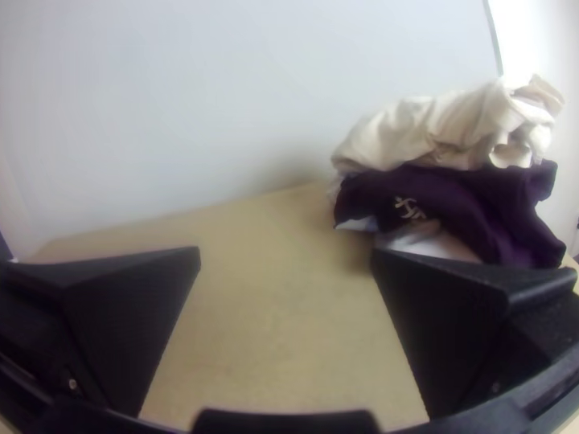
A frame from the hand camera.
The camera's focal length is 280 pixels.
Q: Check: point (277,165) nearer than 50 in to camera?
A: Yes.
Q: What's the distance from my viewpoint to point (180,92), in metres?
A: Around 0.600 m.
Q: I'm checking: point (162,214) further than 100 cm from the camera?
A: No.
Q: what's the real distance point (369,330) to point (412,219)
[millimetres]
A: Around 128 mm.
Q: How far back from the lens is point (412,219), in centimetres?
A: Around 27.9 cm.
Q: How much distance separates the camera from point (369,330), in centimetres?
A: Around 22.3 cm.
